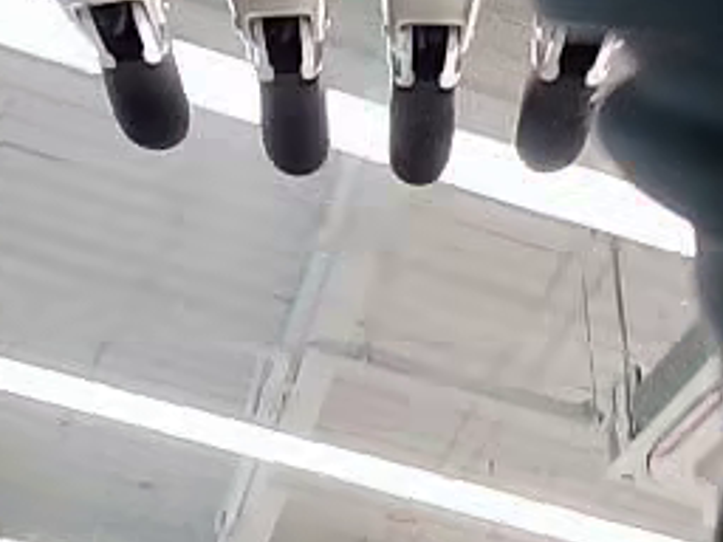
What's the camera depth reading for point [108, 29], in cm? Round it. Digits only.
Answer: 15
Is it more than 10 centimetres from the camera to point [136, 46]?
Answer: Yes.
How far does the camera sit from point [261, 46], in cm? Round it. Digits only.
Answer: 19
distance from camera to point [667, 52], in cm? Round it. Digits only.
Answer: 6
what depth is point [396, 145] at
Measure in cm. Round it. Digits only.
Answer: 18
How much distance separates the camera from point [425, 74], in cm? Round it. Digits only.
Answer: 17
